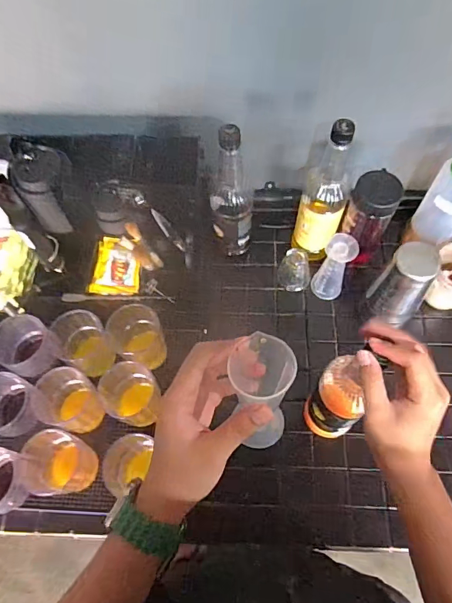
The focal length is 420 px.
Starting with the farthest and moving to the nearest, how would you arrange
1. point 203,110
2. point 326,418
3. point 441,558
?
point 203,110 > point 326,418 > point 441,558

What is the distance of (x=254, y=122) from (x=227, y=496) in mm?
620

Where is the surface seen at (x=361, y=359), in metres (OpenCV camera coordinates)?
(0.131, 0.056, 0.406)

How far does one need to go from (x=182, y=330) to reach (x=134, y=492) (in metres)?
0.402

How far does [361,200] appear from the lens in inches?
26.45

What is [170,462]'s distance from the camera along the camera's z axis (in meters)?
0.344

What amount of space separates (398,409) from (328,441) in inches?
11.22

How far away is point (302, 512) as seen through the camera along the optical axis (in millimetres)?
614

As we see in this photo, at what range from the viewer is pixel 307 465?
643 millimetres

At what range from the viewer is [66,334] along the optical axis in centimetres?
67.3

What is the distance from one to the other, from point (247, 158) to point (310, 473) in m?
0.552

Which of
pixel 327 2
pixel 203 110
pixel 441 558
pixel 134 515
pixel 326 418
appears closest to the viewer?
pixel 134 515

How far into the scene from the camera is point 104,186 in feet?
2.244

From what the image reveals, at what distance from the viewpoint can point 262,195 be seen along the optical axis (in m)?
0.830

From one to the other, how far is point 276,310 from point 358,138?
342 mm

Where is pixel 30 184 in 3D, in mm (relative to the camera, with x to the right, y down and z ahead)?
(-290, -174, 625)

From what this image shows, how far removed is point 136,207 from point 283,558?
0.576m

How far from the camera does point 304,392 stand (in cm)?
68.6

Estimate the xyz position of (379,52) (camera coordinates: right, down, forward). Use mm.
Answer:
(245, -398, 672)

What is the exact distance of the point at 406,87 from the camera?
27.49 inches

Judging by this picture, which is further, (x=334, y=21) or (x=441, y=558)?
(x=334, y=21)

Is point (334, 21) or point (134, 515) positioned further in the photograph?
point (334, 21)

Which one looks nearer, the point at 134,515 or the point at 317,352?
the point at 134,515
